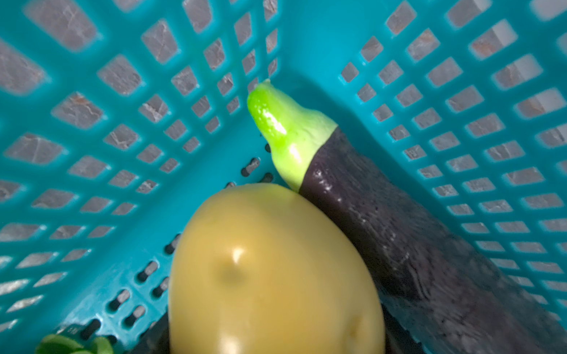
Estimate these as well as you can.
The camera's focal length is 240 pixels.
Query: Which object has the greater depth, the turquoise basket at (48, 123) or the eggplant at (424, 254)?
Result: eggplant
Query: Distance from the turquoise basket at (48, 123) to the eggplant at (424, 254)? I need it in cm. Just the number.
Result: 10.9
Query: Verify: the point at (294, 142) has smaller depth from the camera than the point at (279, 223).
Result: No
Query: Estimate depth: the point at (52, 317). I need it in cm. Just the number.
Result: 9.2
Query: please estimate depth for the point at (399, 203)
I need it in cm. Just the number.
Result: 9.2
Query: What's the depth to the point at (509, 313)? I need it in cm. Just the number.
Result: 8.7
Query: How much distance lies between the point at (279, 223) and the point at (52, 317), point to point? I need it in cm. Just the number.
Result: 10.0
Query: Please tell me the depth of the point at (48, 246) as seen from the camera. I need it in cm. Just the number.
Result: 6.7
